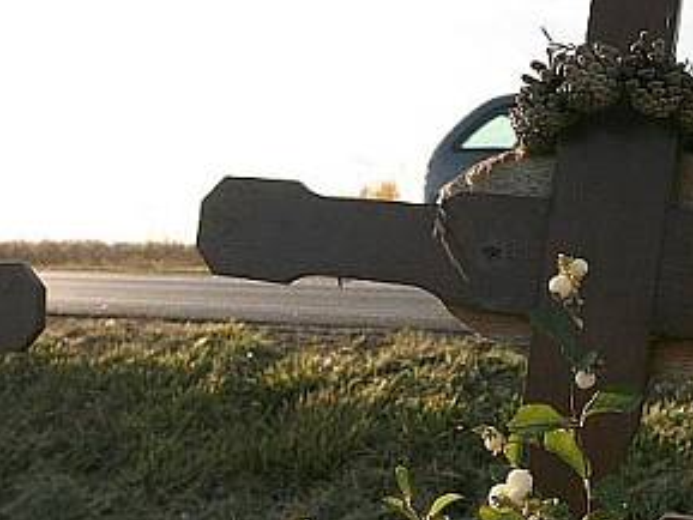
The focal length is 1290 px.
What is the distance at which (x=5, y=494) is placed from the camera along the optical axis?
6040mm

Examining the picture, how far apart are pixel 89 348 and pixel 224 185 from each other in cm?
509

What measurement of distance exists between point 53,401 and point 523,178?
15.9 ft

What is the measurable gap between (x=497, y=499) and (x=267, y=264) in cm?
93

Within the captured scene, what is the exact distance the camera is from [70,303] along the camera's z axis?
10.3 meters

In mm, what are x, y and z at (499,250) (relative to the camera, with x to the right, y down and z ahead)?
(273, -16, 2287)

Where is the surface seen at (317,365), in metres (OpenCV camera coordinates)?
(-0.14, 0.51, 6.26)

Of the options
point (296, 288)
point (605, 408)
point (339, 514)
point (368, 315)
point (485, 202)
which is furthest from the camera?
point (296, 288)

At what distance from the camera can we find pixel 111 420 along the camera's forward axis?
630 centimetres

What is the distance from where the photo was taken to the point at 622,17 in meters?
2.30

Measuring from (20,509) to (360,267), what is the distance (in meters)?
3.86

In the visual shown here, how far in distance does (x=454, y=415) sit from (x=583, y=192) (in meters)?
3.20

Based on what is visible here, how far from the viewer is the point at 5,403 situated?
6878mm

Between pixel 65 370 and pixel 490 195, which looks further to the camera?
pixel 65 370

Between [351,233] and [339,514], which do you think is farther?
[339,514]

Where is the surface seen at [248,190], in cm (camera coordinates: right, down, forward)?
(-18, -13, 245)

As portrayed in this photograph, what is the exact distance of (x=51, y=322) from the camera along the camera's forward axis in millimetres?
8221

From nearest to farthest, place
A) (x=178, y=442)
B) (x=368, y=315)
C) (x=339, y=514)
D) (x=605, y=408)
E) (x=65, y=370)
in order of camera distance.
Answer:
1. (x=605, y=408)
2. (x=339, y=514)
3. (x=178, y=442)
4. (x=65, y=370)
5. (x=368, y=315)

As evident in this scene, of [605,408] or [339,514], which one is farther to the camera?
[339,514]

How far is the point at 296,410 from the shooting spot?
576 centimetres

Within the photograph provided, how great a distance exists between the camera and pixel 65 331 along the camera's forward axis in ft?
25.7

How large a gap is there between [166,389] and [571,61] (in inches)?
177

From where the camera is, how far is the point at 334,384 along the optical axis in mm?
5963
